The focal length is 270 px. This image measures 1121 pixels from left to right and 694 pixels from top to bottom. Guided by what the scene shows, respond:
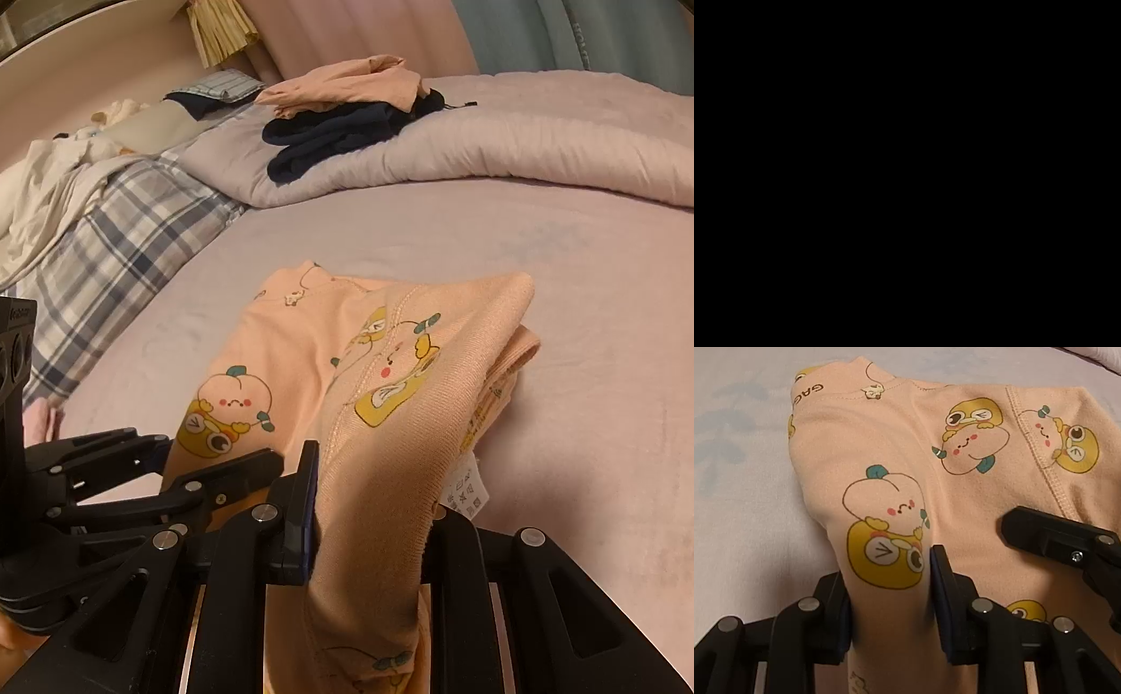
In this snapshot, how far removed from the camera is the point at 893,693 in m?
0.094

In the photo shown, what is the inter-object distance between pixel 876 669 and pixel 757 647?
0.045 m

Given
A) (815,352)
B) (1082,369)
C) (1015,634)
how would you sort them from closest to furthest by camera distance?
(1015,634) → (815,352) → (1082,369)

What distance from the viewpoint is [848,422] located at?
13.2 cm

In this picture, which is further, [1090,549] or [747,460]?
[747,460]

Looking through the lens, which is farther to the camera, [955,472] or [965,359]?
[965,359]

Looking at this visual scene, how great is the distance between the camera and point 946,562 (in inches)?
4.28

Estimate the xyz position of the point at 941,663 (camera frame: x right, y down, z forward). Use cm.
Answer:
(1.4, 5.8, 9.9)

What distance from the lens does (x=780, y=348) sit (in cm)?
23.8

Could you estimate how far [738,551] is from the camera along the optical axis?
13.8 cm

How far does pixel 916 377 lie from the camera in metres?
0.236

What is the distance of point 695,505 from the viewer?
0.144 m

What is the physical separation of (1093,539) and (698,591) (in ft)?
0.692

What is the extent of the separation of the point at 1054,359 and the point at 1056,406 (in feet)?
0.701

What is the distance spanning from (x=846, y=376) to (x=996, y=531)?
0.439ft

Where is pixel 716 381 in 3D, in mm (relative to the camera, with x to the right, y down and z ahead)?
(-196, -134, 202)

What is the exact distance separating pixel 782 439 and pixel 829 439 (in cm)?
7.8

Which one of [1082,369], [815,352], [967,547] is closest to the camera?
[967,547]

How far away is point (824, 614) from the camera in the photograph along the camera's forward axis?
0.268ft

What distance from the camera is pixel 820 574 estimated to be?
141 mm

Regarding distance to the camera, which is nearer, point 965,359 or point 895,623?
point 895,623

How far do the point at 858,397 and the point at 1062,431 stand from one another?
15.1 centimetres

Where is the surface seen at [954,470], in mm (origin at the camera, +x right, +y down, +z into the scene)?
(28, -30, 163)
